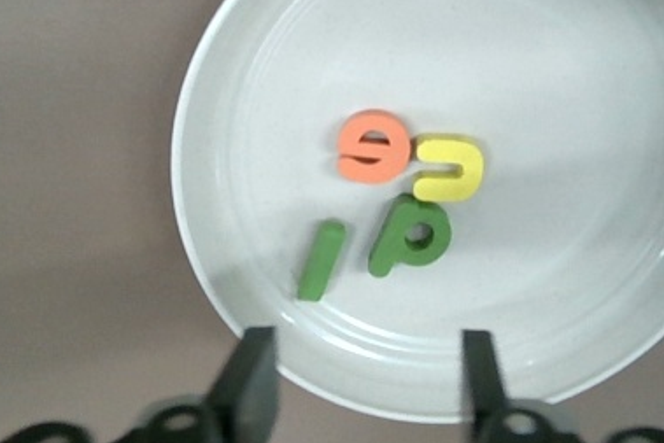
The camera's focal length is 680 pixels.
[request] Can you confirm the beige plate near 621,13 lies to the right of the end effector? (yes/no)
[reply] Yes.
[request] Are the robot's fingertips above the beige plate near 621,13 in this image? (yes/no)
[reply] No.
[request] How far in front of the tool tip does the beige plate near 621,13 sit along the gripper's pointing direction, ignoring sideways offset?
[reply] Moving straight along its axis, the tool tip reaches the level of the beige plate near 621,13 after 8.0 cm.
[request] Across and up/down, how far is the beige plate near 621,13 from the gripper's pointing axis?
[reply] The sideways and vertical offset from the gripper's axis to the beige plate near 621,13 is 8.2 cm right and 8.9 cm up.
